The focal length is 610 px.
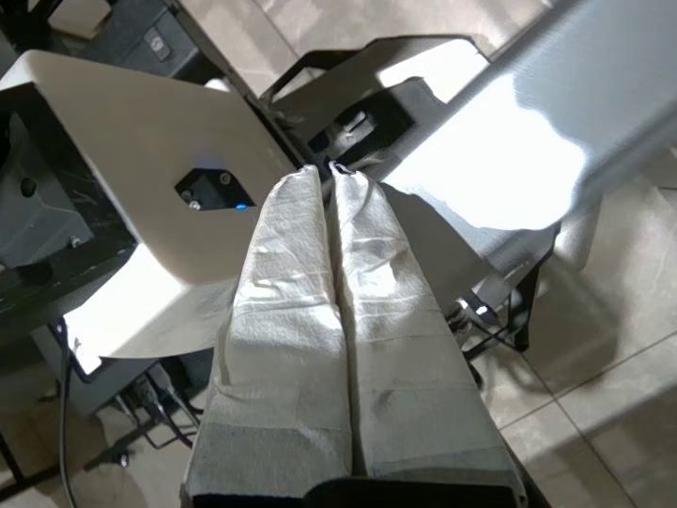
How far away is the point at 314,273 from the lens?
0.10 metres

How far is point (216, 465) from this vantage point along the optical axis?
0.241ft

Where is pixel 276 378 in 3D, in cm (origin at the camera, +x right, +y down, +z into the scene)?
(-0.9, 1.7, 8.3)

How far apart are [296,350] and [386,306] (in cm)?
1.7

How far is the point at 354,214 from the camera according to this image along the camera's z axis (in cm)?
11.0

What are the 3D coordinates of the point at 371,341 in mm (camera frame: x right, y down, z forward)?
(4, 13, 91)

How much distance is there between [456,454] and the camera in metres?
0.08

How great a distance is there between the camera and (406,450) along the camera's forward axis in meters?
0.08

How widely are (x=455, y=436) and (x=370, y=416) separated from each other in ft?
0.04

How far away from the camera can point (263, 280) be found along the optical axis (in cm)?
9.6

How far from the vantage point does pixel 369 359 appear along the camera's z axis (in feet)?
0.29

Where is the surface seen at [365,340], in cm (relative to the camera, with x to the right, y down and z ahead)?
(0.4, 1.3, 9.1)

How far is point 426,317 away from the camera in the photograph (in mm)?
96

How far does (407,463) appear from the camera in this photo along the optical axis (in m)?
0.08
